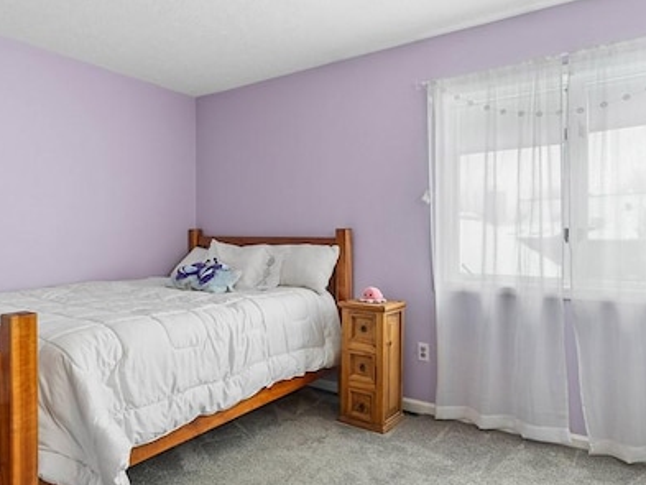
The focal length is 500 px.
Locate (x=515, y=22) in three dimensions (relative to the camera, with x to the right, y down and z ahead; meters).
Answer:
(1.06, -1.23, 2.89)

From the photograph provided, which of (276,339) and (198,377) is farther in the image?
(276,339)

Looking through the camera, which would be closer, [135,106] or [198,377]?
[198,377]

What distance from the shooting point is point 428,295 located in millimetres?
3197

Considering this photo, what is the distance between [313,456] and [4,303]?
1771mm

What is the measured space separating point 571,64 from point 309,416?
2.44 meters

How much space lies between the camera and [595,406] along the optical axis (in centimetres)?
263

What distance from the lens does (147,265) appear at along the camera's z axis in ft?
13.0

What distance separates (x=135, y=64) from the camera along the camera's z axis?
3.55 metres

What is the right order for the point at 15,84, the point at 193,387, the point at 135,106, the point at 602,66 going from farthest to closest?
the point at 135,106
the point at 15,84
the point at 602,66
the point at 193,387

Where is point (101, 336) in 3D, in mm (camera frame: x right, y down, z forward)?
(-854, 359, 1875)

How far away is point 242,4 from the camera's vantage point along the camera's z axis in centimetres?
265

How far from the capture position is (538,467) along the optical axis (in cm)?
247

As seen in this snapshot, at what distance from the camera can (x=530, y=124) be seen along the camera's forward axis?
2.79m

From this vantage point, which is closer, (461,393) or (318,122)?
(461,393)

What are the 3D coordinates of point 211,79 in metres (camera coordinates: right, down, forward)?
(-0.88, -1.27, 3.89)

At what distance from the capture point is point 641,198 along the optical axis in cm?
249

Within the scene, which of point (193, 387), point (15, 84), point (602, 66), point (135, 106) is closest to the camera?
point (193, 387)

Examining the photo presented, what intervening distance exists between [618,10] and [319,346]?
94.3 inches

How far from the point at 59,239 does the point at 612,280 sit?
3.33m

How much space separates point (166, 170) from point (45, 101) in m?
1.08

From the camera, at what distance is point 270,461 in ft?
8.06

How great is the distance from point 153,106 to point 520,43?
271 cm
